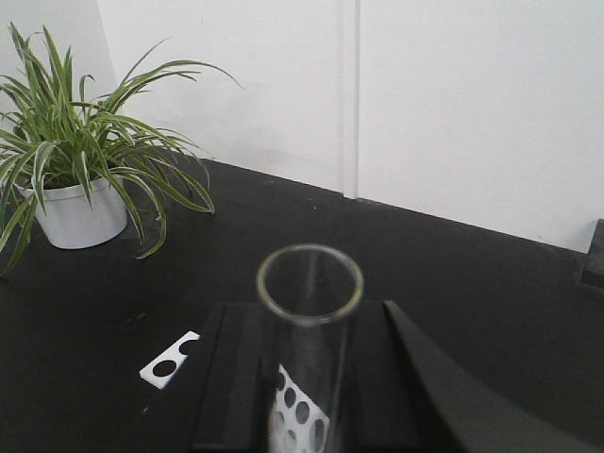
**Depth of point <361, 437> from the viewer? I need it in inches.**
Approx. 2.9in

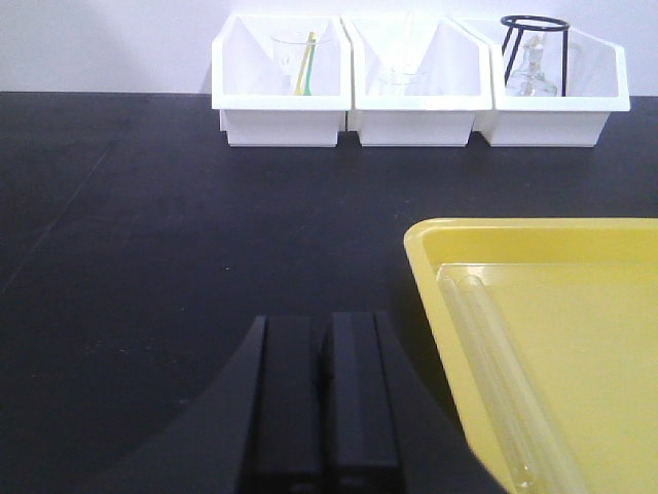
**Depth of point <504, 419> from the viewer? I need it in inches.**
Approx. 11.2in

